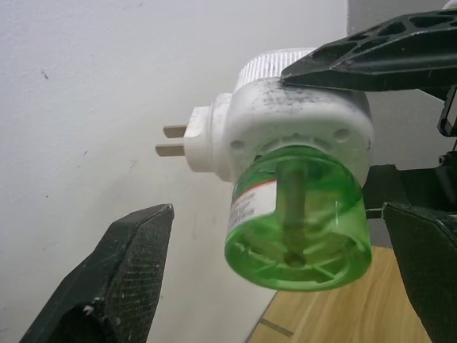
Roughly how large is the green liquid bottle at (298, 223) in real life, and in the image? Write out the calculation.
True size ≈ 4.5 cm
Opposite edges: (298, 146), (298, 290)
Apparent size = 290 - 146 = 144 px
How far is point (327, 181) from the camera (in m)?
0.090
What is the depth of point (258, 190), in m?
0.089
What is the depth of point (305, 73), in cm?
9.0
